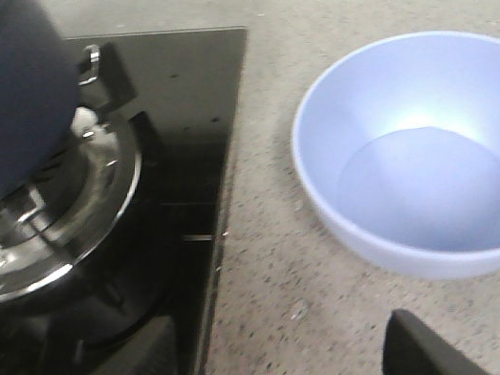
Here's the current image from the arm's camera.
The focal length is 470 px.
Between the pot at (12, 96) and the light-blue bowl at (443, 154), the end-of-arm tool is nearest to the pot.
